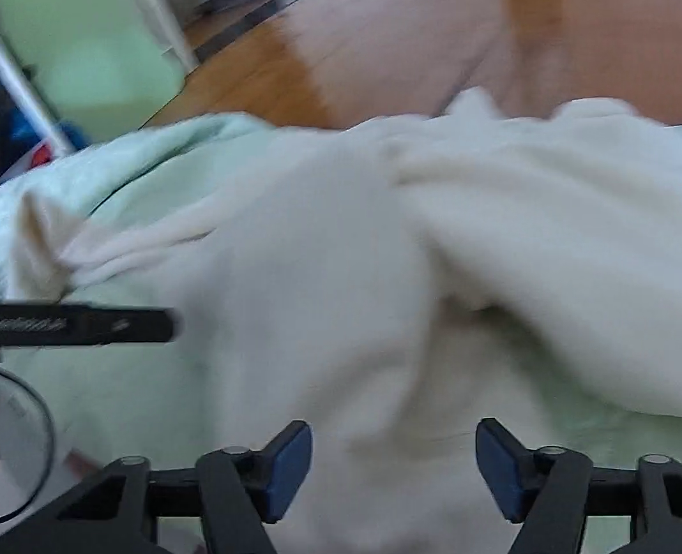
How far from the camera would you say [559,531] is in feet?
0.189

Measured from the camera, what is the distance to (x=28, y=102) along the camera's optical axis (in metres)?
0.680

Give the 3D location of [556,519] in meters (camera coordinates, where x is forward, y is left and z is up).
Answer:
(0.061, -0.033, -0.037)

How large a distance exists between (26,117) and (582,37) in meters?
0.993

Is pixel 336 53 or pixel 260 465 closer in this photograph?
pixel 260 465

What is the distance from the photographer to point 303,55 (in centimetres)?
93.7

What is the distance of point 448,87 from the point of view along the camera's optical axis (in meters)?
0.613

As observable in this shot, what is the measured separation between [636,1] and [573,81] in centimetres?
43.9

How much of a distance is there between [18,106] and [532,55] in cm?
91.5

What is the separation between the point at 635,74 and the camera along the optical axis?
50.3 cm

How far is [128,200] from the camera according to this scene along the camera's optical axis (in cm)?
54.6

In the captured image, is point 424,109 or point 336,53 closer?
point 424,109

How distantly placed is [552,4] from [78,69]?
996 millimetres

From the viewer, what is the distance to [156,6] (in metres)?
1.041

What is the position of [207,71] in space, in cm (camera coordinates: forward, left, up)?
(116.4, 36.9, 55.9)

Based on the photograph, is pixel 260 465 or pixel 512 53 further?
pixel 512 53

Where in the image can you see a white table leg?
(4, 62)

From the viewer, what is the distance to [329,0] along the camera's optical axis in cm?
130.3
